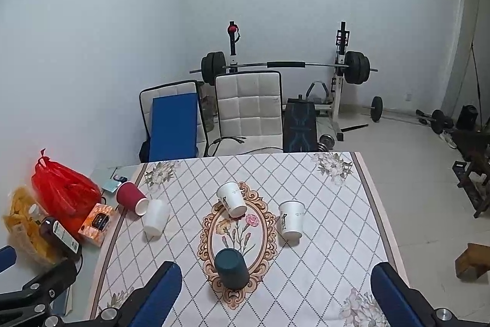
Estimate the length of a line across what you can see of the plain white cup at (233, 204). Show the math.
Real span ≈ 10.5 cm
Edge pixels: (225, 183), (238, 217)
Apparent span = √((238 − 225)² + (217 − 183)²) = 36 px
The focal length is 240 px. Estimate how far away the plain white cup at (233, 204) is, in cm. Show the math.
Distance = focal length × real span ÷ apparent span = 240 × 10.5 ÷ 36 = 70.0 cm
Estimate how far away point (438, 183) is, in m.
1.807
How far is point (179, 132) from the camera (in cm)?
127.3
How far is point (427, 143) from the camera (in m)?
2.243
